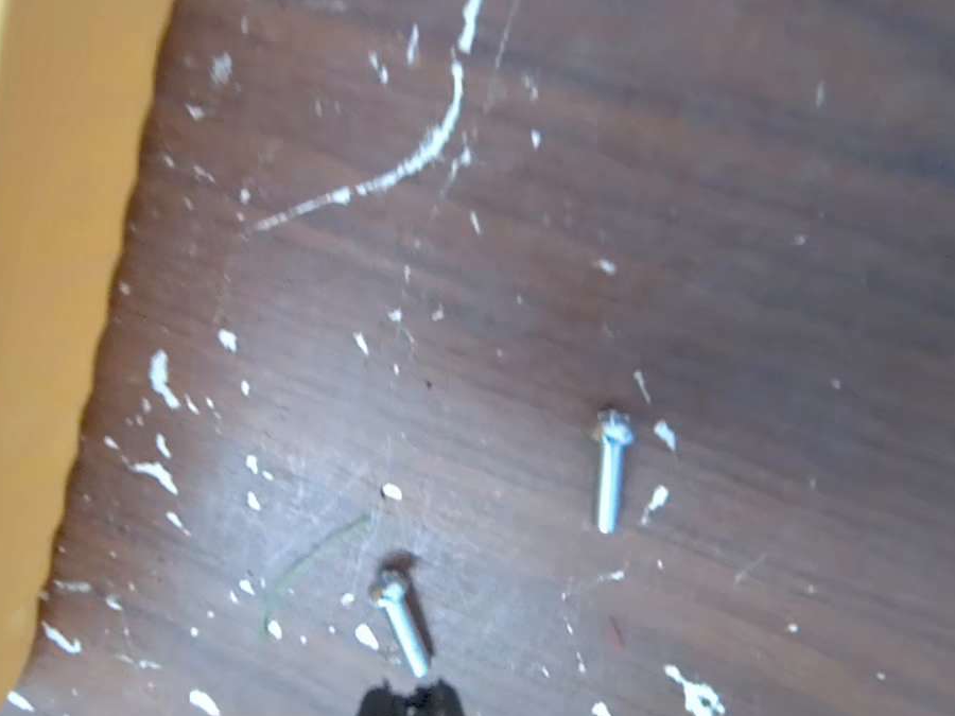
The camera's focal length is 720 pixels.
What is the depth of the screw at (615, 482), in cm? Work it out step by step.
Physical size ≈ 2.4 cm
Endpoints: (612, 408), (617, 526)
Size in the image = √((617 - 612)² + (526 - 408)²) = 118 px
Depth = focal length × physical size / size in the image = 720 × 2.4 / 118 = 14.6 cm
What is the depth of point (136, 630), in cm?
18.0
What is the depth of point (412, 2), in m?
0.143
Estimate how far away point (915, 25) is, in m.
0.130
